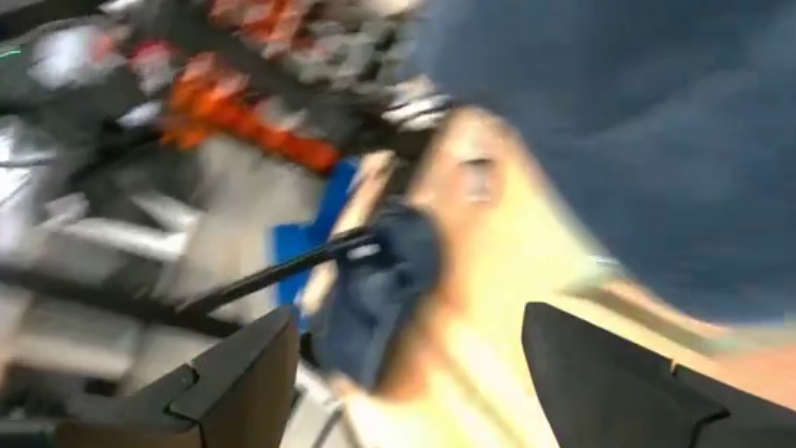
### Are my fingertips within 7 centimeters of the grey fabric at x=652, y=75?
no

